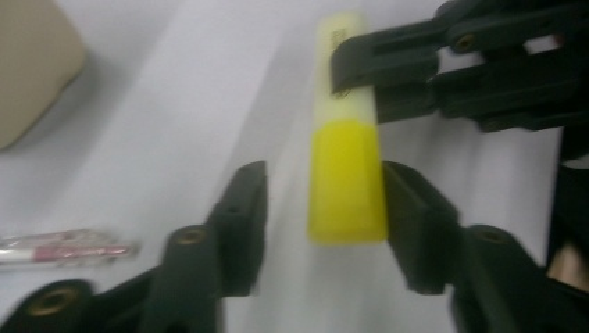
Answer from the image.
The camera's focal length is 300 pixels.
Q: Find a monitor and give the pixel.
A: monitor not visible
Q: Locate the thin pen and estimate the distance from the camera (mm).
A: (x=65, y=249), 132 mm
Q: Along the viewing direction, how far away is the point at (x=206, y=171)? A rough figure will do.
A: 159 mm
